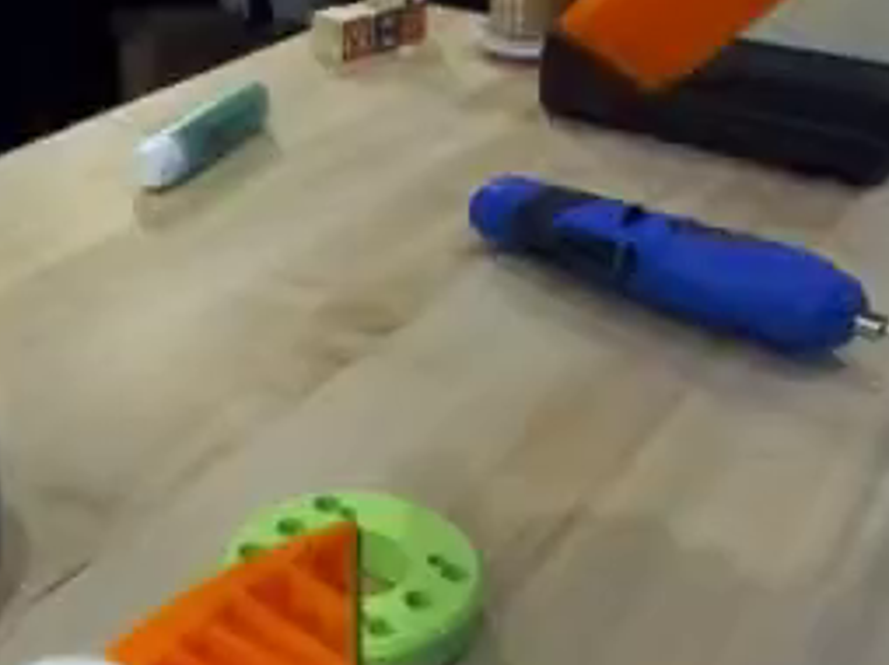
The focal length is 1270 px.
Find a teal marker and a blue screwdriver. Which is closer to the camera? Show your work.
Teal marker: pixel (183, 152), depth ≈ 74.0 cm
Blue screwdriver: pixel (743, 285), depth ≈ 57.6 cm
Comparison: 57.6 < 74.0
Closer: blue screwdriver
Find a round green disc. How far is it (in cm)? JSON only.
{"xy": [414, 554], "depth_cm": 43.4}
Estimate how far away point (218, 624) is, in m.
0.180
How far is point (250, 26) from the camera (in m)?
2.646
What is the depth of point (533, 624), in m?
0.437
